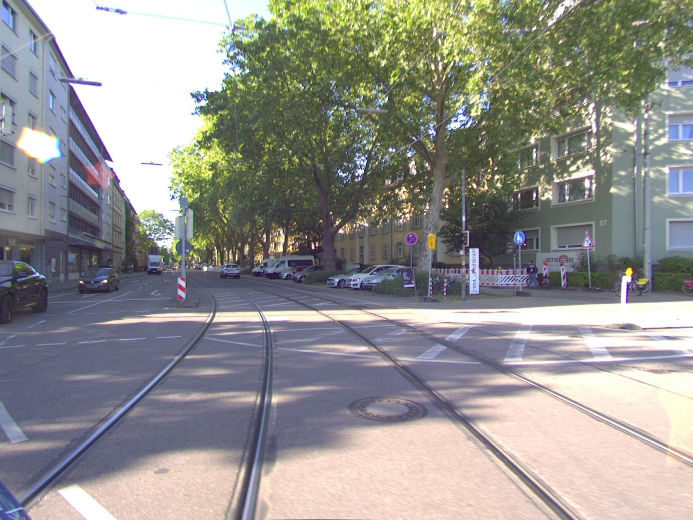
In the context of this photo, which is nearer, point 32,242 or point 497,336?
point 497,336

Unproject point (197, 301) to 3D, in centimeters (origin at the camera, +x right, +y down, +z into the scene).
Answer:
(-670, 180, 1907)

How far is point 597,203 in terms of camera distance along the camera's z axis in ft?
85.8

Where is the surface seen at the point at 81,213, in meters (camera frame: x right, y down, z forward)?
(-27.91, -4.75, 43.90)

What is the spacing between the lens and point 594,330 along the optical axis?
1037 centimetres

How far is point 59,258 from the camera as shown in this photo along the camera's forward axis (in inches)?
1385

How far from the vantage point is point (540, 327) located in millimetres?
10819

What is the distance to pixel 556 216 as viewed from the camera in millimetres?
28719

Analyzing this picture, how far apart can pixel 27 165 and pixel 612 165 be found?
36.4m

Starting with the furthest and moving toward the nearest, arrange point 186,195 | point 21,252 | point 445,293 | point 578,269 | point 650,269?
1. point 186,195
2. point 21,252
3. point 578,269
4. point 650,269
5. point 445,293

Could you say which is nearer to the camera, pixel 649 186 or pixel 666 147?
pixel 649 186

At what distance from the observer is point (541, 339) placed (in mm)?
9000

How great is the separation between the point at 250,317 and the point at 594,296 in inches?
611

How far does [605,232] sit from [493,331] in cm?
1984

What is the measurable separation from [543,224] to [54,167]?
36929 millimetres

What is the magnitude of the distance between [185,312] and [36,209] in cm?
2182

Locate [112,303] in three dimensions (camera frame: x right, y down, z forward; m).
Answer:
(-10.68, 1.95, 19.16)

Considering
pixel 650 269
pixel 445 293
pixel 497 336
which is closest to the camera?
pixel 497 336

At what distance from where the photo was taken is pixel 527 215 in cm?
3105

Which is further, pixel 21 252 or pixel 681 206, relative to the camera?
pixel 21 252

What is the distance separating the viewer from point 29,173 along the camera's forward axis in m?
28.1

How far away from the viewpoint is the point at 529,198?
34.7 meters

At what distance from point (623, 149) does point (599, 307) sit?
14224 mm
